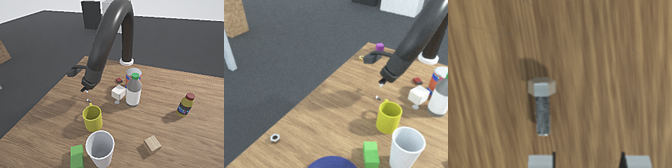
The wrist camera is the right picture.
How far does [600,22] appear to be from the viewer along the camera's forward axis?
144 millimetres

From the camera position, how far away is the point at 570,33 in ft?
0.48

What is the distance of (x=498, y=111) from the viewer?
0.15 metres

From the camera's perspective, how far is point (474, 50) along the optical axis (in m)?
0.15
